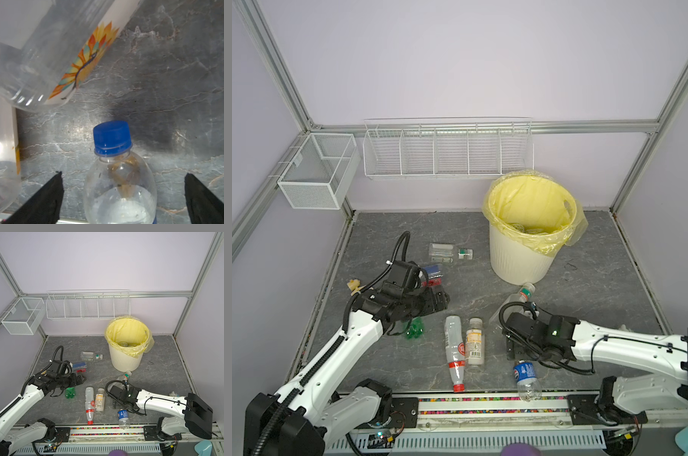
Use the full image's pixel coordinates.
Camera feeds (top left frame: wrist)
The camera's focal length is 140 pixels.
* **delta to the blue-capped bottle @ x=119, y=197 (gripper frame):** Left: 0 cm, down: 2 cm, forward: 0 cm.
